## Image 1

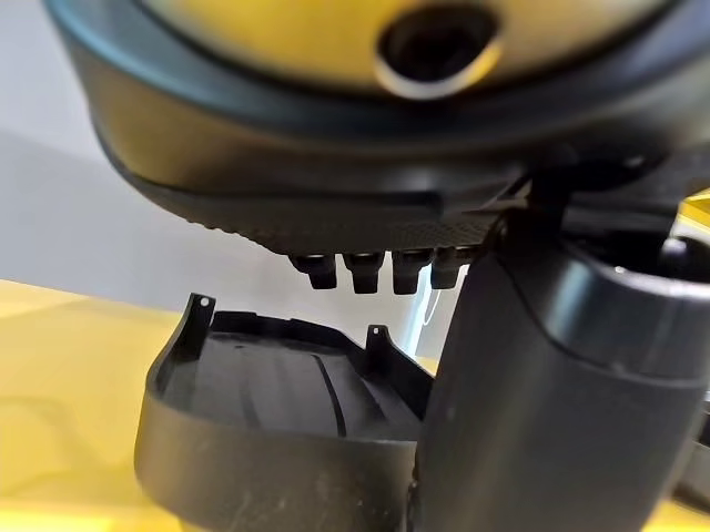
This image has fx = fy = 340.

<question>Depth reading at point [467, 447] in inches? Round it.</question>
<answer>3 in from the camera.</answer>
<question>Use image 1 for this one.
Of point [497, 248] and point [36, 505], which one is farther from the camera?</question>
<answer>Point [36, 505] is the more distant one.</answer>
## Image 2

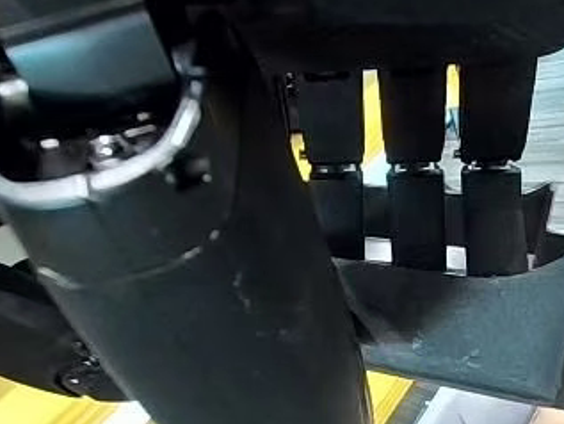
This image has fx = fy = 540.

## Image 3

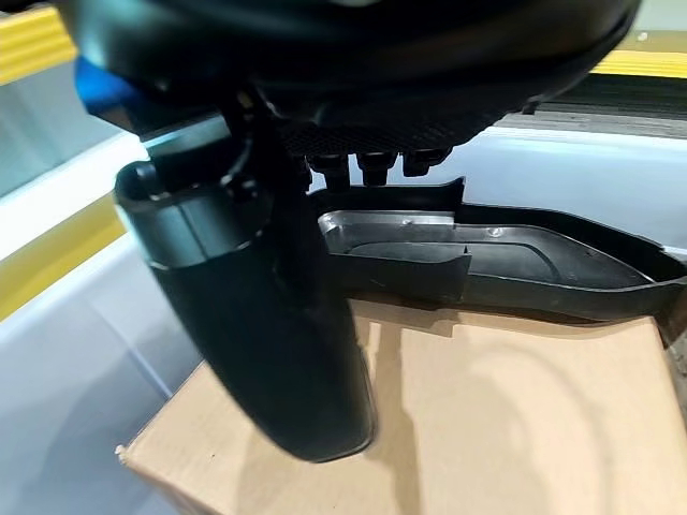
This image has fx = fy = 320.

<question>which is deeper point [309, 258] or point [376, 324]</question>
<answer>Point [376, 324] is the more distant one.</answer>
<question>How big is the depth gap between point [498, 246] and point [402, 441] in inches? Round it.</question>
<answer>Point [498, 246] is farther by 4 in.</answer>
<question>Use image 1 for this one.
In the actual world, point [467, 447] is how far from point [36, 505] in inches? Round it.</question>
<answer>Approximately 6 in.</answer>
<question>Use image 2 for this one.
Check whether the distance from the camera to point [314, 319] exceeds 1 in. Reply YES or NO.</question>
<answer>YES</answer>
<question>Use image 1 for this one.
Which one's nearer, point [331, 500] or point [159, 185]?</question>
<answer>That would be point [159, 185].</answer>
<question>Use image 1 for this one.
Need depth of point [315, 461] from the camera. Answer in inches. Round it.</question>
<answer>Around 4 in.</answer>
